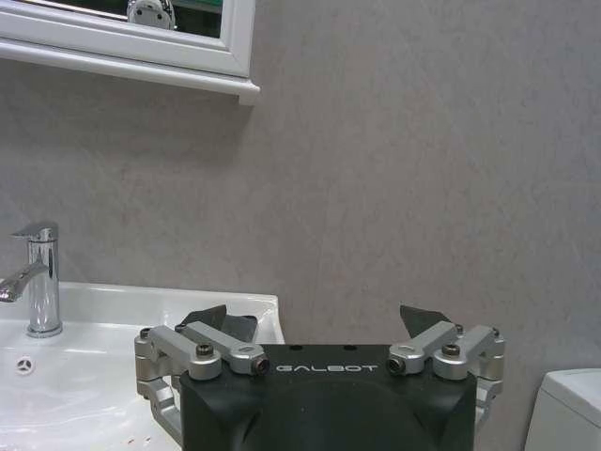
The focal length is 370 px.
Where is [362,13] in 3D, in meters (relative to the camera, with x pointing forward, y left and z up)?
(0.689, -0.126, 0.405)

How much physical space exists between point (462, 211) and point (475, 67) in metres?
0.297

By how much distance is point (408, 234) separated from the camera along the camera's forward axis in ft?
2.561

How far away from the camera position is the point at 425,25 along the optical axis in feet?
2.337

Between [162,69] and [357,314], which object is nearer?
[162,69]

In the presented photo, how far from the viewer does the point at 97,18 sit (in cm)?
52.8

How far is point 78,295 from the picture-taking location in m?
0.666

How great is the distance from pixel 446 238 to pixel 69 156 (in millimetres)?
759

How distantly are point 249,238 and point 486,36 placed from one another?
629 mm

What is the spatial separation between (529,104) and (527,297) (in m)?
0.436

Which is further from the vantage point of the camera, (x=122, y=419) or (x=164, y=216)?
(x=164, y=216)

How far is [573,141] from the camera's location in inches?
31.79

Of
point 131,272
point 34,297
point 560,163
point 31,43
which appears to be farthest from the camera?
point 560,163

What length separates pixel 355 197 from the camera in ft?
2.454

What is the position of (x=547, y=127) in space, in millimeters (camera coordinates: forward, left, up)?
(792, -548, 219)

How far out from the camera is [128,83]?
64.0cm

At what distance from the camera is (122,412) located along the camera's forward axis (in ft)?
1.844

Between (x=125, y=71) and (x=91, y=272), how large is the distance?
371 millimetres

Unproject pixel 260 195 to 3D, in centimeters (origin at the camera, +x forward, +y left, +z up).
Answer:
(71.5, 6.9, 6.2)

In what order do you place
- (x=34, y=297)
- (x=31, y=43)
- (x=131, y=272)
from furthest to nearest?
(x=131, y=272)
(x=34, y=297)
(x=31, y=43)

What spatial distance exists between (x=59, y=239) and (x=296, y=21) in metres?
0.589

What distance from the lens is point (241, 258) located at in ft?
2.397

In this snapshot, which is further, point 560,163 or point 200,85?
point 560,163
